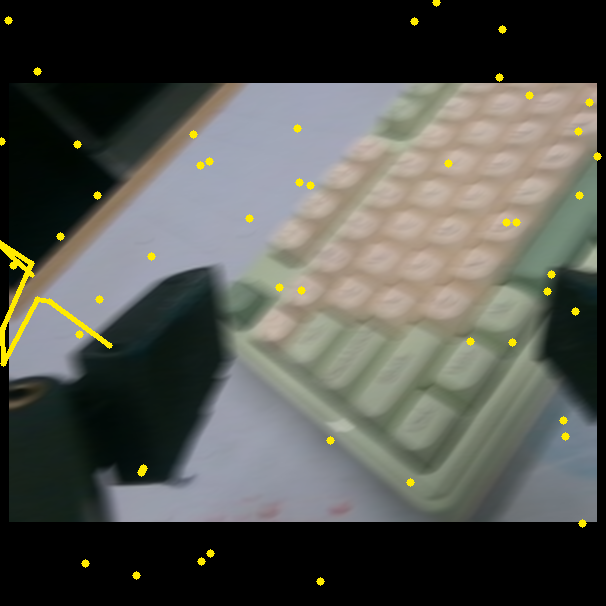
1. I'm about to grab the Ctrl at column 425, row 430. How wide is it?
It measures about 1.6 centimeters.
